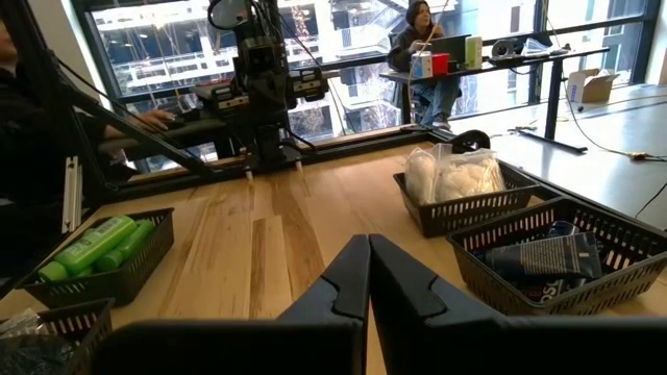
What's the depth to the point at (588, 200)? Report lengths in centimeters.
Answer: 42.3 cm or so.
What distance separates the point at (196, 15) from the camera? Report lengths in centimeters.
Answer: The camera is 325.9 cm from the point at (196, 15).
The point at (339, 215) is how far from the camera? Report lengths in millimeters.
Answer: Close to 516 mm.
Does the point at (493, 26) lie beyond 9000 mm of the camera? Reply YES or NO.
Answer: NO
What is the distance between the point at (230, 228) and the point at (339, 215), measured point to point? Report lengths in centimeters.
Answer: I get 16.8 cm.
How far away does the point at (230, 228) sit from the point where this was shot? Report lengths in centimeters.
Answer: It's about 52.1 cm away.
